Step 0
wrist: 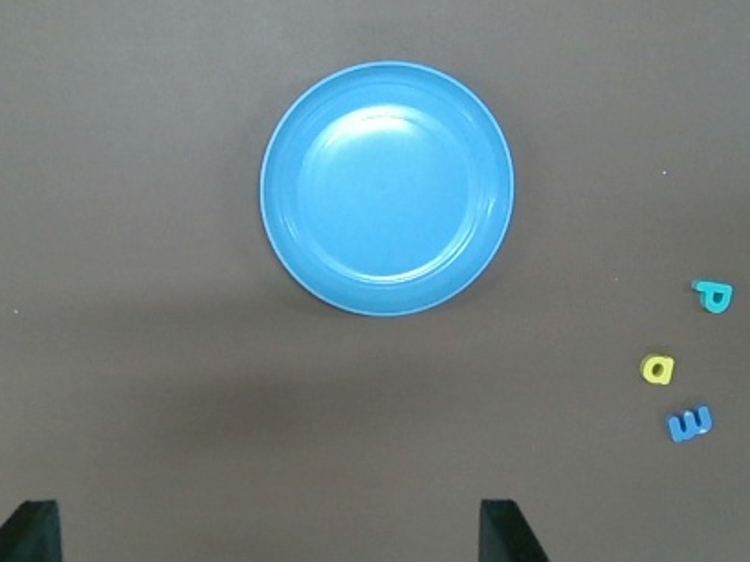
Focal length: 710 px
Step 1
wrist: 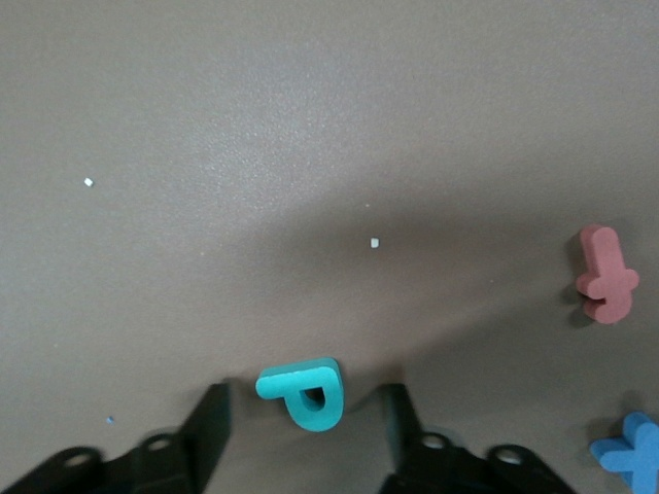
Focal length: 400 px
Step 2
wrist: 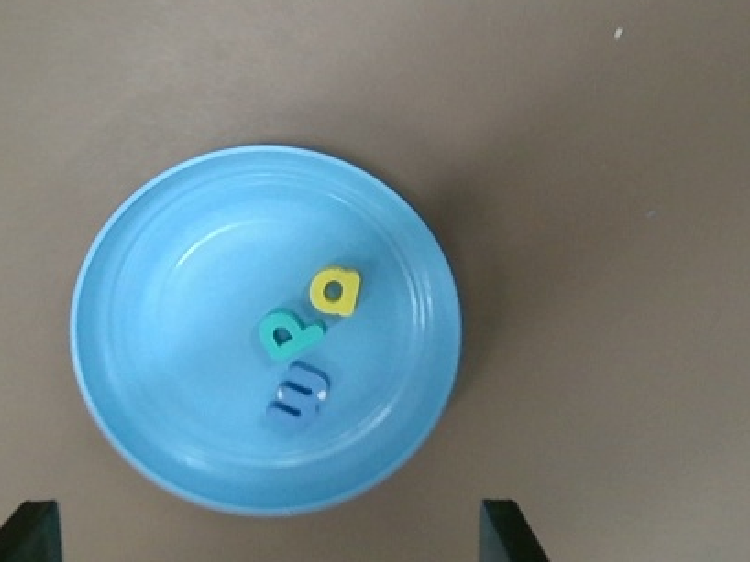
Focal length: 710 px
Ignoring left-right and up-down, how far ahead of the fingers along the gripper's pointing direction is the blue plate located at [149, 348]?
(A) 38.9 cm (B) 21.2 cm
B
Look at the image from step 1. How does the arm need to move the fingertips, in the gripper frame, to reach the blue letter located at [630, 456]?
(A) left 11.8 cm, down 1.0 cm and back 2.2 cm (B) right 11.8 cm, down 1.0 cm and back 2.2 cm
B
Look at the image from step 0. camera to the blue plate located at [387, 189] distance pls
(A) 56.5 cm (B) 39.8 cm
A
